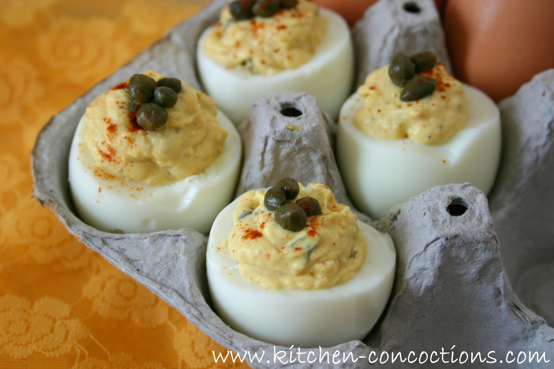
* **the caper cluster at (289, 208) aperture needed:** 1.1 centimetres
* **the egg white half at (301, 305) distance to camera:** 16.0 centimetres
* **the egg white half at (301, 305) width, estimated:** 4.1 centimetres
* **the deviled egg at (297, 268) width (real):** 4.3 centimetres
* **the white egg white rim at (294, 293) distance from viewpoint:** 16.1 centimetres
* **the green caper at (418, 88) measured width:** 0.6 centimetres
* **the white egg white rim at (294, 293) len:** 4.4 centimetres
